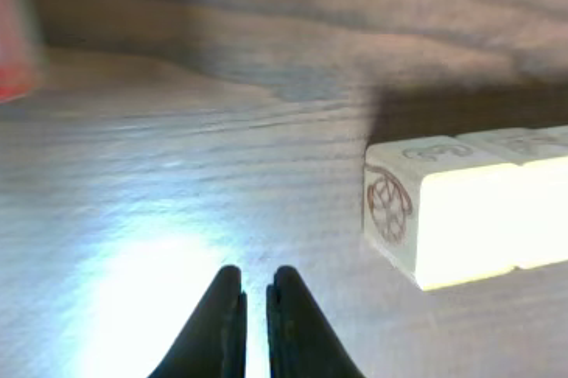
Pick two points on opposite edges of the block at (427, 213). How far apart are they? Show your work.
True size ≈ 4.0 cm
Edge pixels: (364, 213), (511, 213)
Apparent size = 511 - 364 = 147 px
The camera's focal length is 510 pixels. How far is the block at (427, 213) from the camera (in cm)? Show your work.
Distance from the camera = focal length × true size / apparent size = 510 × 4.0 / 147 = 13.9 cm
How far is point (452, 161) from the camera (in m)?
0.136
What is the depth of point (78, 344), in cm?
14.1
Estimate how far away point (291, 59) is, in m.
0.140
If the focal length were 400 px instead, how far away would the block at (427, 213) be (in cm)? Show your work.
Distance from the camera = focal length × true size / apparent size = 400 × 4.0 / 147 = 10.9 cm
